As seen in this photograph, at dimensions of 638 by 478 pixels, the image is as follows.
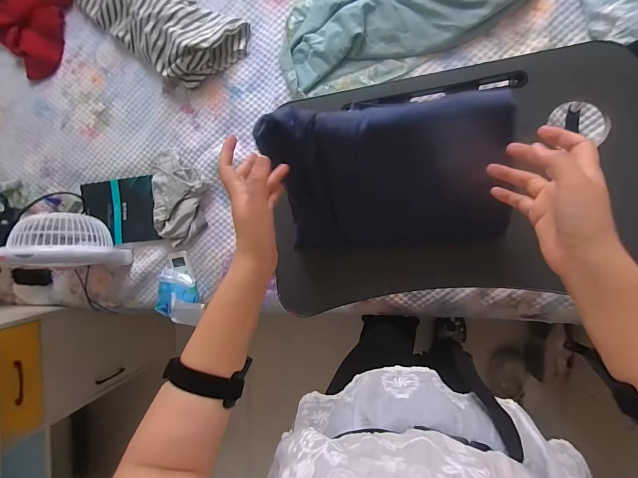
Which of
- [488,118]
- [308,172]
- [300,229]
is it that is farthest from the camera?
[300,229]

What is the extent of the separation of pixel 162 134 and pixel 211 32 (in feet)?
1.021

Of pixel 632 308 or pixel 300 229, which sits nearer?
pixel 632 308

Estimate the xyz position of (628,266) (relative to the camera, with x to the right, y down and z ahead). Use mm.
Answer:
(248, 22, 265)

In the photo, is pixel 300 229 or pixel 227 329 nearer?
pixel 227 329

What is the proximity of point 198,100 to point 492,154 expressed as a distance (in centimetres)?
81.3

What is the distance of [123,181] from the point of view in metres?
0.996

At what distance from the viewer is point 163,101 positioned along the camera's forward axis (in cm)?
95.8

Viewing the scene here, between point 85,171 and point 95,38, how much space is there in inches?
15.74

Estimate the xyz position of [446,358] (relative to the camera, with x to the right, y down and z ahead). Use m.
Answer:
(0.479, 0.449, 1.249)

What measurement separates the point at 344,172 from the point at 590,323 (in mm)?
315

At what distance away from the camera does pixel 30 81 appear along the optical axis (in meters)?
1.018

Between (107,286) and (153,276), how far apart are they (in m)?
0.149

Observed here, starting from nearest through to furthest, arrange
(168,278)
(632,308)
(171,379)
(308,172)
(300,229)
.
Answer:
(632,308) < (171,379) < (308,172) < (300,229) < (168,278)

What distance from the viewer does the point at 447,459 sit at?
10.47 inches

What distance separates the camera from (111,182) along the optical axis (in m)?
0.994

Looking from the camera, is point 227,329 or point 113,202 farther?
point 113,202

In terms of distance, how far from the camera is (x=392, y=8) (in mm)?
780

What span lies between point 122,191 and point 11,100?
1.454 ft

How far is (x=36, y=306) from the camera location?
117.9 cm

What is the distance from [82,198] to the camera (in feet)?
3.356

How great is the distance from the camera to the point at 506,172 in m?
0.372

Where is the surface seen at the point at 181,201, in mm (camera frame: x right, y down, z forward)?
(-382, -104, 919)
